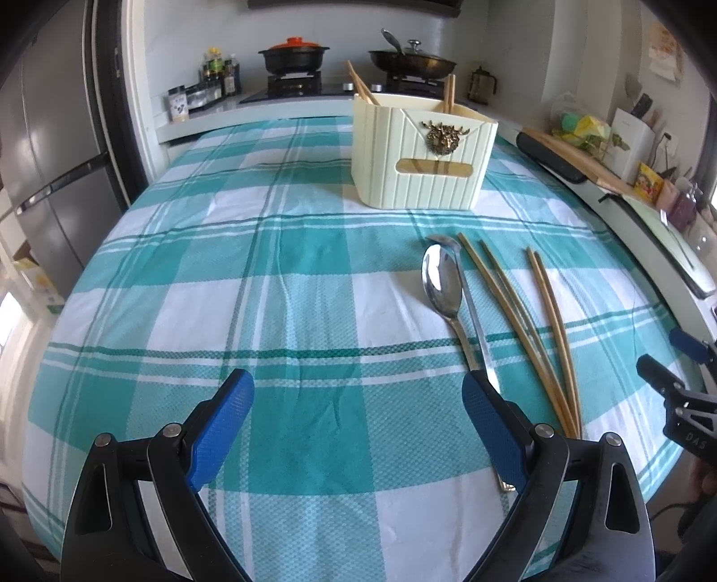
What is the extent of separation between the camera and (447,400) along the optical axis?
0.546 feet

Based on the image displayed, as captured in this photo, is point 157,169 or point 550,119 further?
point 550,119

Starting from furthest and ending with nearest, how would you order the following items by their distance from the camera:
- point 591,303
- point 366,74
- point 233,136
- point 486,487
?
1. point 366,74
2. point 233,136
3. point 591,303
4. point 486,487

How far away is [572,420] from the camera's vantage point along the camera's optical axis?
146mm

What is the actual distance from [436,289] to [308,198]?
20.5 centimetres

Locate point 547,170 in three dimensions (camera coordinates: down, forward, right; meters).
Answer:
(-0.311, 0.511, 0.471)

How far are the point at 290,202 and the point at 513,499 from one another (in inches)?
14.23

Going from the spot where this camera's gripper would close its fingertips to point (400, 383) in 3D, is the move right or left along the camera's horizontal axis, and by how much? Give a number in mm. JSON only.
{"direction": "right", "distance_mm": 30}

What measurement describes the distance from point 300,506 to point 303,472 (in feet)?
0.07

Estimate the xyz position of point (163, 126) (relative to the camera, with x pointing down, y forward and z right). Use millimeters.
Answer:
(-497, 545, -564)

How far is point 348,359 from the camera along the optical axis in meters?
0.19

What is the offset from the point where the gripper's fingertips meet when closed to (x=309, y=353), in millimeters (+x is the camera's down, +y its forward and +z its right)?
(4, 57, -32)

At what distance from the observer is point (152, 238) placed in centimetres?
27.2

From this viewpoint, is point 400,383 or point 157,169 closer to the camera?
point 400,383

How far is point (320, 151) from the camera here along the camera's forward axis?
1.446 ft

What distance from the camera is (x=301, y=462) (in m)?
0.14

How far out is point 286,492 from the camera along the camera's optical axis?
0.404 ft

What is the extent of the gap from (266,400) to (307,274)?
116mm

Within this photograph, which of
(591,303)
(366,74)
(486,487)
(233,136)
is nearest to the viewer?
(486,487)

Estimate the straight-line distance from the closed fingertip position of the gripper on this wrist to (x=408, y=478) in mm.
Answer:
76

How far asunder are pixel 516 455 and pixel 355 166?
35.1 centimetres

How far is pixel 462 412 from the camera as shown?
0.527 feet

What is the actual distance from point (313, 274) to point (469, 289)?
139mm

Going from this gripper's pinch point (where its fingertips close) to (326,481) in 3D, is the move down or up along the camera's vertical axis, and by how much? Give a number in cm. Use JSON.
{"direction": "down", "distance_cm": 6.9}

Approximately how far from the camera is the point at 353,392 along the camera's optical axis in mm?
170

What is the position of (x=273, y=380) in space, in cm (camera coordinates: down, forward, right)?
(5.5, 17.1, -5.5)

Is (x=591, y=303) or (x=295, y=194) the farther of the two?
(x=295, y=194)
